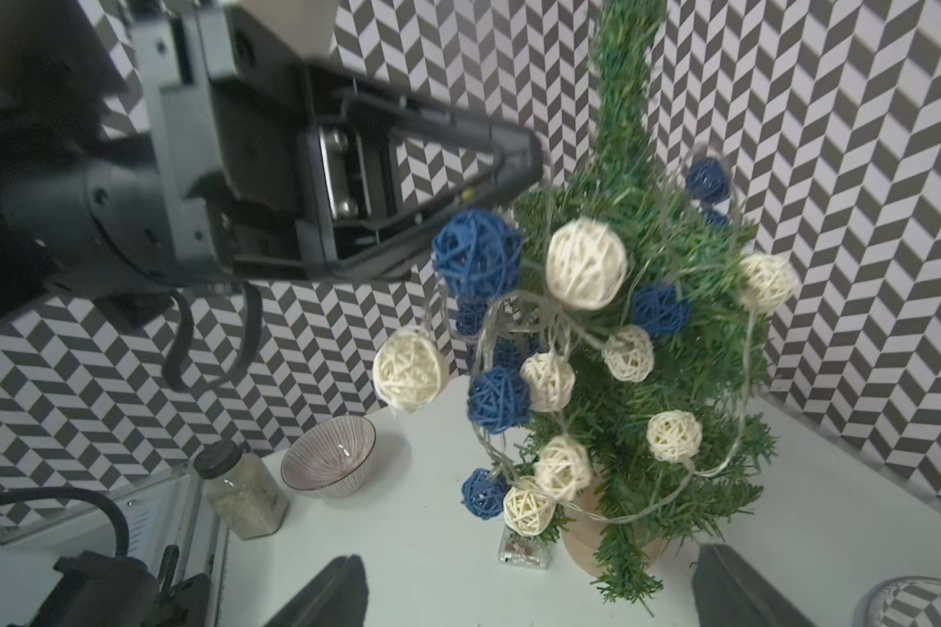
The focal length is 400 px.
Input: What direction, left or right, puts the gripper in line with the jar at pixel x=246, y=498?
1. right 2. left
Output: 2
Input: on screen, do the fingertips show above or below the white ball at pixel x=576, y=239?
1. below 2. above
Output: 1
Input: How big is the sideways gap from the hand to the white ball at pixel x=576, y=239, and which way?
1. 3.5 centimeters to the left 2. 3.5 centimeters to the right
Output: 2
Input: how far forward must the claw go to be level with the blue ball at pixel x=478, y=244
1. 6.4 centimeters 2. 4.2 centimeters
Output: 1
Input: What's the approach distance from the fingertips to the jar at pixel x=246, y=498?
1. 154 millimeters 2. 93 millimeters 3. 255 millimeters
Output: 3
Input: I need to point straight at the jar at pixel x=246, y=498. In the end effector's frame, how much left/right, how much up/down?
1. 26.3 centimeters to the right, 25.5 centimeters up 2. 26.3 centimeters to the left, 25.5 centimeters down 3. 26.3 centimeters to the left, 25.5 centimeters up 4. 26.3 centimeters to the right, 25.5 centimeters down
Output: 2
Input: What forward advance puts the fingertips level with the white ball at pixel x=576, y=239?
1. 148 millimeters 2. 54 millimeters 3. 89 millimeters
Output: 3
